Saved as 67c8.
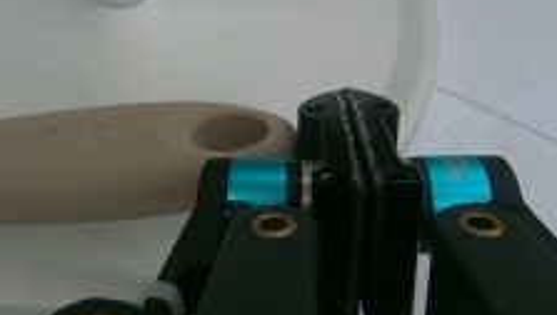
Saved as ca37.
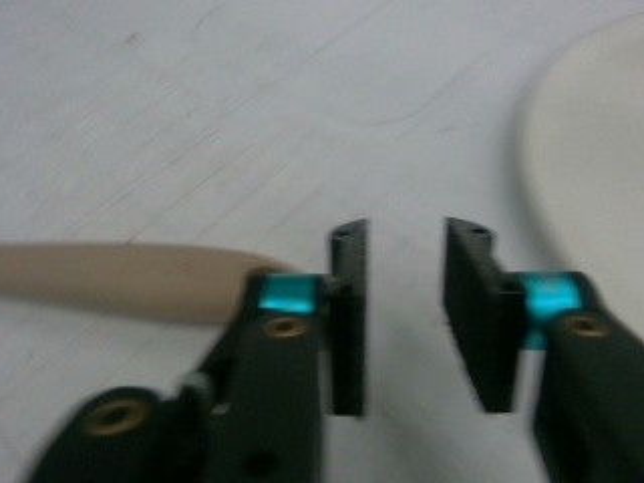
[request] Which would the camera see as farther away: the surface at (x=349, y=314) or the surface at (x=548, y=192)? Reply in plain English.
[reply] Comparing the surface at (x=349, y=314) with the surface at (x=548, y=192), the object at greater depth is the surface at (x=548, y=192).
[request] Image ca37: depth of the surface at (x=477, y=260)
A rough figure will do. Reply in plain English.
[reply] The camera sees the surface at (x=477, y=260) at a depth of 3 inches.
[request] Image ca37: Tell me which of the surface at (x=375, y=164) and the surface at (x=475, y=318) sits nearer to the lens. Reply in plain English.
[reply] Between the surface at (x=375, y=164) and the surface at (x=475, y=318), the one that comes first in depth is the surface at (x=475, y=318).
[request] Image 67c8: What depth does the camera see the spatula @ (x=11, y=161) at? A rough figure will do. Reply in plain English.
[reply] From the look of it, the spatula @ (x=11, y=161) is 5 inches from the camera.
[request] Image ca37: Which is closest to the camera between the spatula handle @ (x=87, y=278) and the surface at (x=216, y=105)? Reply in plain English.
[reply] In the depth comparison of the spatula handle @ (x=87, y=278) and the surface at (x=216, y=105), the closer one is the spatula handle @ (x=87, y=278).
